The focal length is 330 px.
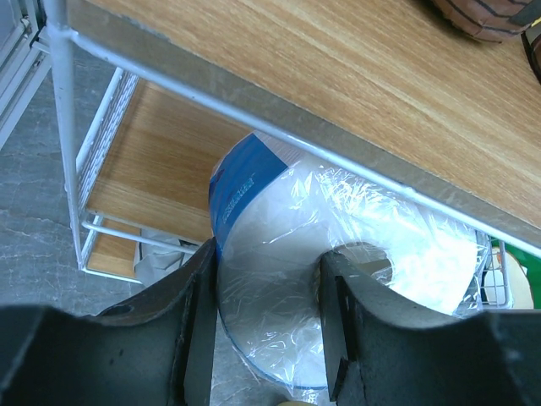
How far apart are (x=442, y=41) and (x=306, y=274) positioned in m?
0.09

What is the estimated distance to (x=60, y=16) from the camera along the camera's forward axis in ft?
0.19

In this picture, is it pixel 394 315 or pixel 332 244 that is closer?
pixel 394 315

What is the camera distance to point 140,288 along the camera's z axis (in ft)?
1.39

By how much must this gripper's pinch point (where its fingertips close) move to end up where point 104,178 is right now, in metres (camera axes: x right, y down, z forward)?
(-0.105, -0.034, 0.055)

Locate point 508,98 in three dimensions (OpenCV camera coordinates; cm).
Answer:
(8.8, -4.0, 12.4)

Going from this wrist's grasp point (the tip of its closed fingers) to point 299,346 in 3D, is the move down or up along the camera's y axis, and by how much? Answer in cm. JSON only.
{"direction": "down", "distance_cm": 3.9}

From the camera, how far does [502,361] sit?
32 millimetres

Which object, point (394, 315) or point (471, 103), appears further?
point (471, 103)

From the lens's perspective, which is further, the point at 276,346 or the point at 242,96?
the point at 276,346

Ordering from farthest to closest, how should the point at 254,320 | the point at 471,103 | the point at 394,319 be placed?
1. the point at 254,320
2. the point at 471,103
3. the point at 394,319

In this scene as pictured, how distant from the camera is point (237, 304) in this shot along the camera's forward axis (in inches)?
4.98

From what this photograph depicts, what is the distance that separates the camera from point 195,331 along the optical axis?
3.34 inches

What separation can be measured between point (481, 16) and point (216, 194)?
4.45 inches

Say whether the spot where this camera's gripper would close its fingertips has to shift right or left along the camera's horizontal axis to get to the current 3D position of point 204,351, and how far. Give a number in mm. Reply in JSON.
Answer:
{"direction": "left", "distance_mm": 19}

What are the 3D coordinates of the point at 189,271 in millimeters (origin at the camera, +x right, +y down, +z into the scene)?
(-26, 21, 102)

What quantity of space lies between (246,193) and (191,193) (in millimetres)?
115

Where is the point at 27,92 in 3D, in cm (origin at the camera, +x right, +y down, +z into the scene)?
(-32.5, -14.6, 42.9)

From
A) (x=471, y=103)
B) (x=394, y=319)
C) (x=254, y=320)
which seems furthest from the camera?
(x=254, y=320)

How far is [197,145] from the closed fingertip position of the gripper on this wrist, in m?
0.12

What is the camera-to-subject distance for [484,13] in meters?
0.10

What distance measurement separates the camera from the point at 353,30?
0.09 metres

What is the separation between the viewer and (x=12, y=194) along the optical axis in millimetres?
384

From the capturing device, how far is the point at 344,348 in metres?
0.09

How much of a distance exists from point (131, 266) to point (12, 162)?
187 millimetres

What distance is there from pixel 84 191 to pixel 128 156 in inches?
1.45

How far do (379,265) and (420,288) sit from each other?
0.073 feet
